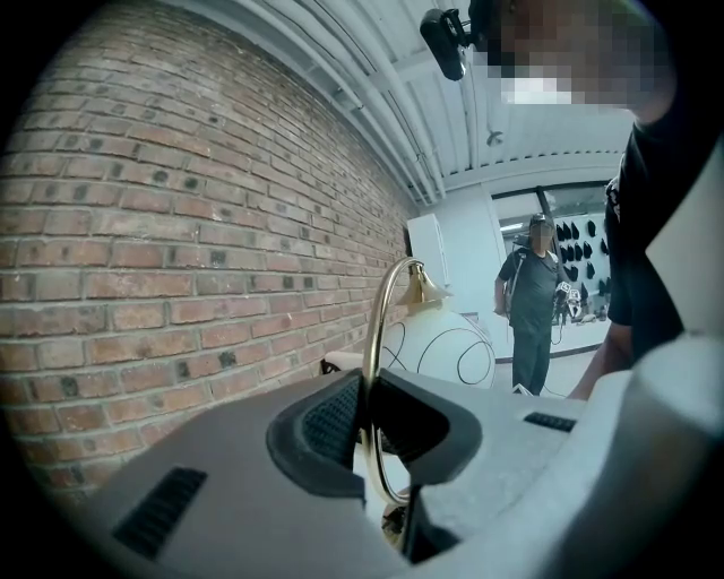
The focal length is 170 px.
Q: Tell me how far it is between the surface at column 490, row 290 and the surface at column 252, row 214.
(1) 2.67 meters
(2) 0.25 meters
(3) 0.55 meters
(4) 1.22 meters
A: (1) 2.67 meters
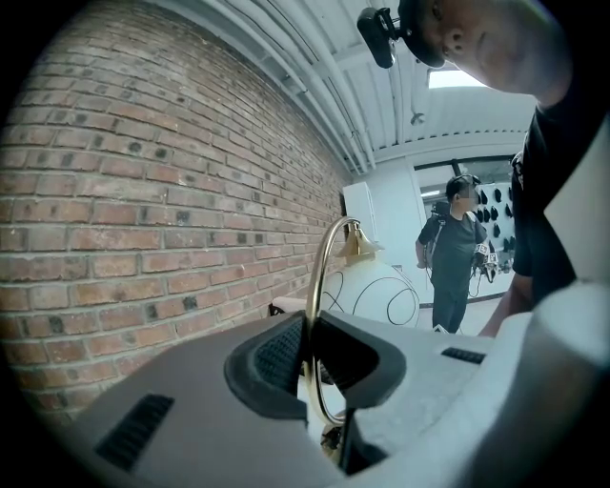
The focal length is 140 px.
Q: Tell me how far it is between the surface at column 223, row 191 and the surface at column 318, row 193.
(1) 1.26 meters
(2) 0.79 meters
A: (2) 0.79 meters
